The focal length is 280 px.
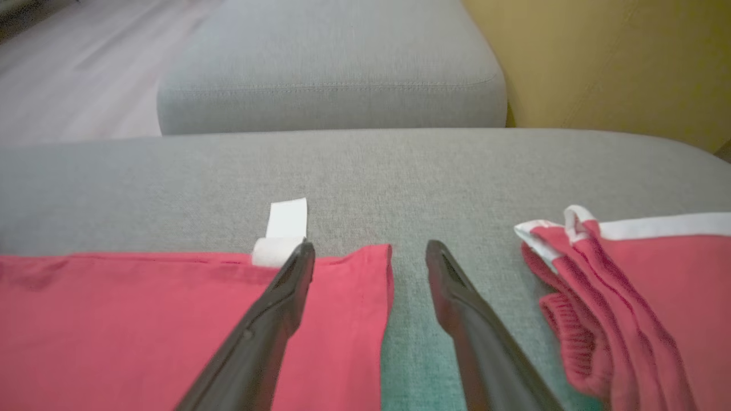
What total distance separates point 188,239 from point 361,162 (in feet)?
0.452

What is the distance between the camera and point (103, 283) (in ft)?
0.503

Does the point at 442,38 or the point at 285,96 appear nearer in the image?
the point at 285,96

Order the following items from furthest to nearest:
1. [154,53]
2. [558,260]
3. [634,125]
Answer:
[154,53] → [634,125] → [558,260]

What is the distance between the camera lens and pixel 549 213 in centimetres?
19.4

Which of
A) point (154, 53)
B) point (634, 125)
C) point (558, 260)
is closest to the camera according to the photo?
point (558, 260)

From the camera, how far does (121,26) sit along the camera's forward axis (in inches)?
58.95

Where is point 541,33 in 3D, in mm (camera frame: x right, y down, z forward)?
(250, -277, 388)

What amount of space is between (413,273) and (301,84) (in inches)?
13.50

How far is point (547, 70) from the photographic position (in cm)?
38.5

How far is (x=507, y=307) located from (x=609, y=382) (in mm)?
52

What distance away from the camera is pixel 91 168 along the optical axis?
9.41 inches

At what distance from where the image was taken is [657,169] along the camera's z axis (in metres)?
0.239

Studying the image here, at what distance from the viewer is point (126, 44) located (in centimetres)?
133.7

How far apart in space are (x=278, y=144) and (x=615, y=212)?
0.911 ft

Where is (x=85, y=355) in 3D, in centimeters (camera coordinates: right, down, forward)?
(-13.8, 6.2, 13.2)

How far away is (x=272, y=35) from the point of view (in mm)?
431

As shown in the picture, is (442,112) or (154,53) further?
(154,53)

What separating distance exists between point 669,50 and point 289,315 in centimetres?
45.6

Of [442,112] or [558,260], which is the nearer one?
[558,260]

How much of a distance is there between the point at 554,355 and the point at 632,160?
223mm

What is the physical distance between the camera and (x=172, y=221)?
190mm

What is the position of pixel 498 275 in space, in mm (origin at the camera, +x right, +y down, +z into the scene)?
(76, 27, 162)
